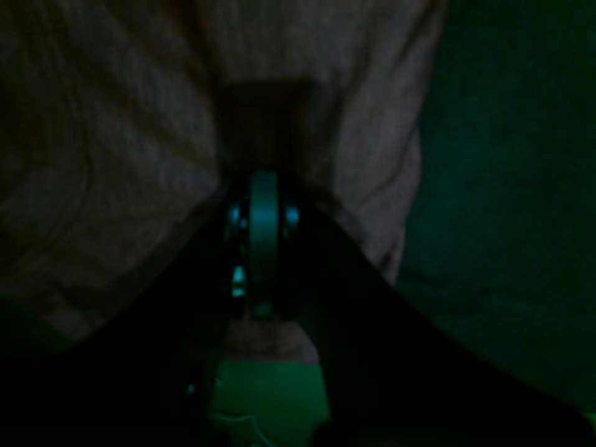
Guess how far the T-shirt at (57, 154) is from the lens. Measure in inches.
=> Roughly 5 inches from the viewpoint.
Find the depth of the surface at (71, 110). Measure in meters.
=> 0.12 meters.
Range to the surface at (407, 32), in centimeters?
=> It's roughly 10 centimeters from the lens.
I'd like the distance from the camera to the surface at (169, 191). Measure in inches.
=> 5 inches from the camera.
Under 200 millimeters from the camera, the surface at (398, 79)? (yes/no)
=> Yes
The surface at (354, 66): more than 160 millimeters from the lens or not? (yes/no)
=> No
